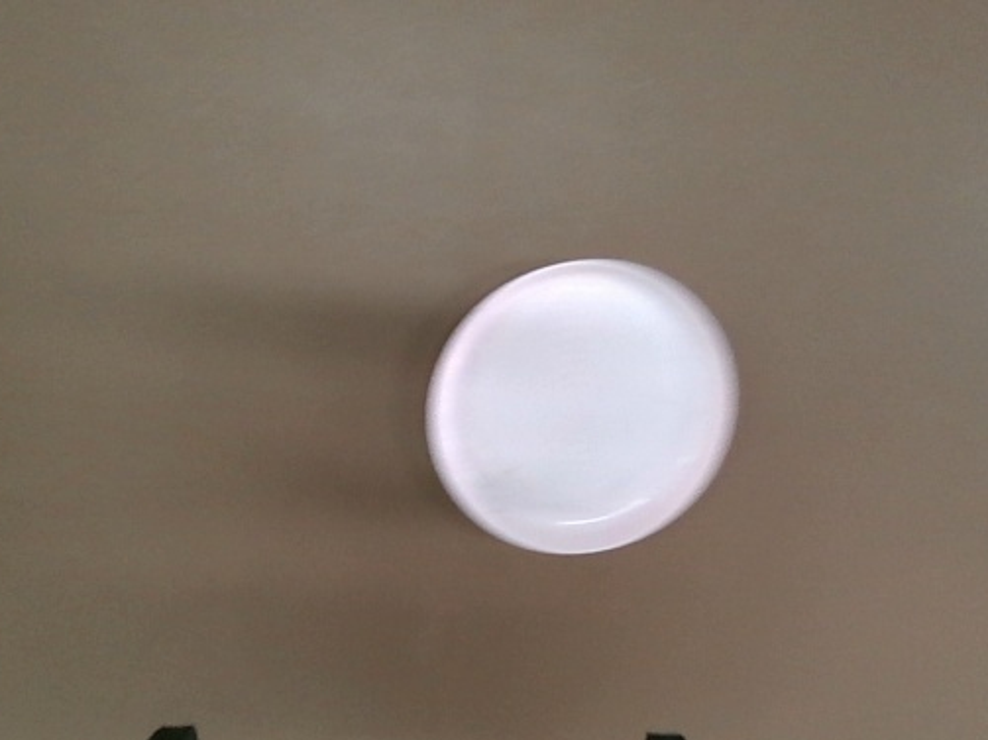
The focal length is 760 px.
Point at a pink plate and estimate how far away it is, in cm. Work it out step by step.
Position in the image: (582, 407)
Edges: (582, 260), (582, 554)
Span in the image = 554 - 260 = 294 px
Actual span ~ 18.7 cm
Depth = focal length * actual span / span in the image = 760 * 18.7 / 294 = 48.3 cm
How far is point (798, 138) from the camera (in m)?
0.442
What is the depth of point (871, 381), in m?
0.496
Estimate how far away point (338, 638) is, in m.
0.523
